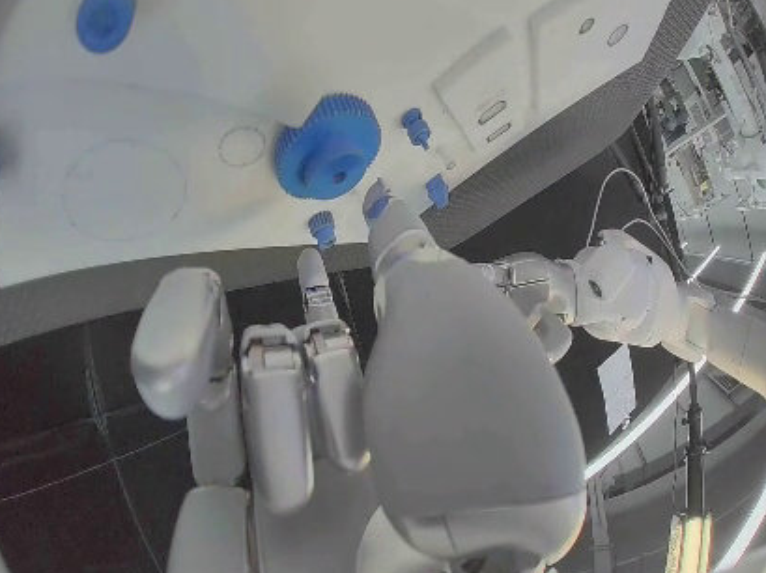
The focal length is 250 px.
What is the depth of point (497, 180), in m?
0.36
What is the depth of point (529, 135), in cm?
24.7
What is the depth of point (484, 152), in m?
0.23
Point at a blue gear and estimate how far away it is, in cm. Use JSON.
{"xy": [327, 148], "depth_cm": 11.5}
